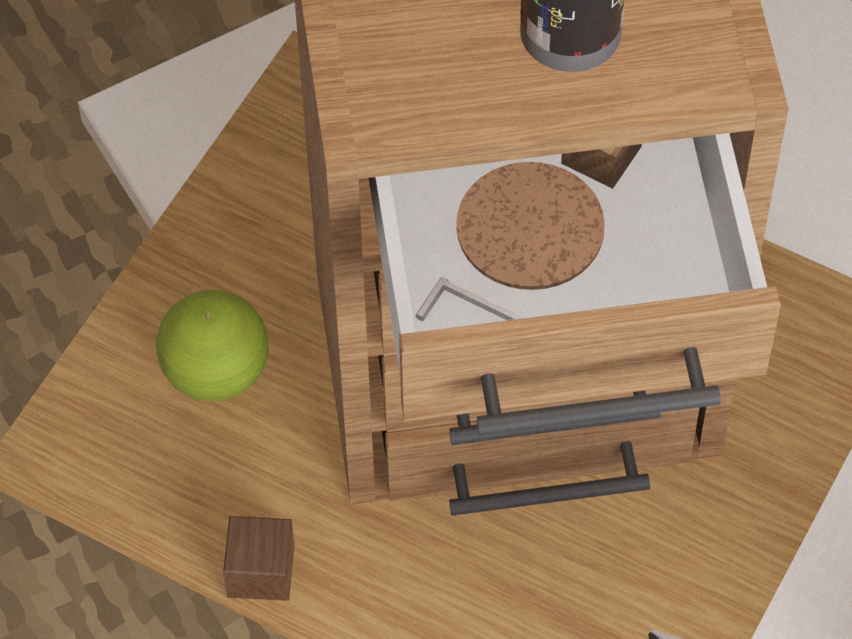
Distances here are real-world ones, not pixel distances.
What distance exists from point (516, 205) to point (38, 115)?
4.507 feet

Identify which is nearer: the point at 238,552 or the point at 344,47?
the point at 344,47

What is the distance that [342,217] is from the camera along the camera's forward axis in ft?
4.953

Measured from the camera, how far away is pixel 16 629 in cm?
253.2

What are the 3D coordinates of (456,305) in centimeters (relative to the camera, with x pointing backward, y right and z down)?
(-152.9, 1.8, -0.8)

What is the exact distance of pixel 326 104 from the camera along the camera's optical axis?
4.867 ft

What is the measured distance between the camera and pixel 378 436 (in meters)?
1.830

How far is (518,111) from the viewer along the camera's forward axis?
148.0cm

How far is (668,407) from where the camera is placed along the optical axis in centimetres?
144.8

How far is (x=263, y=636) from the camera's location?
252.7cm

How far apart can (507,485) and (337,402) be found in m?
0.130

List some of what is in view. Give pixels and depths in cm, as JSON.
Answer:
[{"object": "cube", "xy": [258, 558], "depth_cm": 175.5}, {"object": "coaster", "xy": [530, 226], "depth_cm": 155.2}]

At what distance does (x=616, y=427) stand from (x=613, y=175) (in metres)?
0.253

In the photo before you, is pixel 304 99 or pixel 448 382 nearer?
pixel 448 382

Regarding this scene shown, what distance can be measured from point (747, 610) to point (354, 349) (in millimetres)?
346

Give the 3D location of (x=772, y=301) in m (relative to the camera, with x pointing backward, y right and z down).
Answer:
(-1.438, 0.189, -0.010)

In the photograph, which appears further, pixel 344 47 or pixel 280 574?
pixel 280 574

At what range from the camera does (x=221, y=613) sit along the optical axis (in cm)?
253.9
